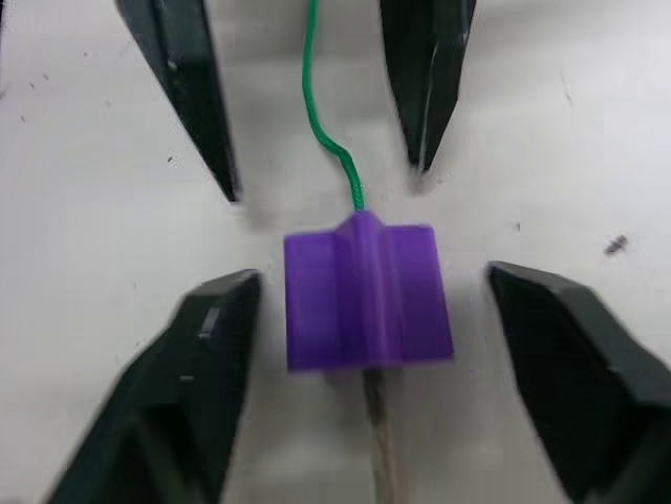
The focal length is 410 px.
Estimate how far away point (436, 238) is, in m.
0.110
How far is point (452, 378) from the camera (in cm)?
9.5
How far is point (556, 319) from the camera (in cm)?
7.2
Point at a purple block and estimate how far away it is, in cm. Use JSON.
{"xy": [364, 284], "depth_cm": 8.4}
